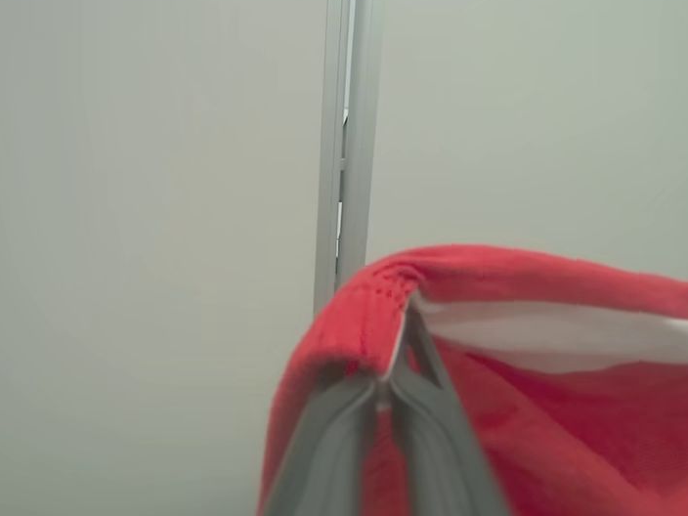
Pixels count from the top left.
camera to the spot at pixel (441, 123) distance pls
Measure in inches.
25.5 inches.
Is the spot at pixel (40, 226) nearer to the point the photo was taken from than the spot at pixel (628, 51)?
Yes.
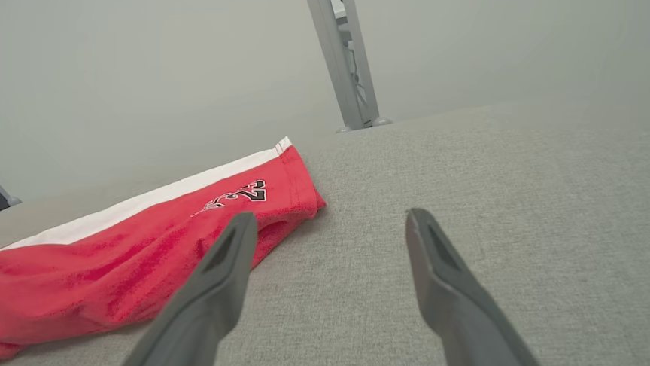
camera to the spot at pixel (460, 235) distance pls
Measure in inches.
8.8 inches.
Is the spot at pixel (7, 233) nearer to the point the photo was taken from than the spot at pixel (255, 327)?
No.
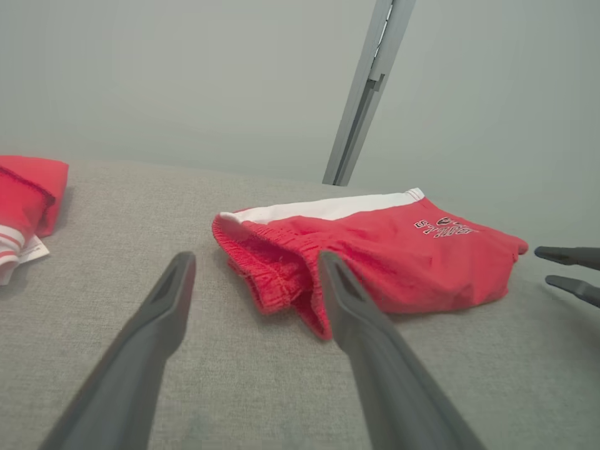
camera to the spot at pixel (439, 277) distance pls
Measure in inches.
9.1 inches.
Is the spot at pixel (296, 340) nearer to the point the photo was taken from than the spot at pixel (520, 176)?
Yes.
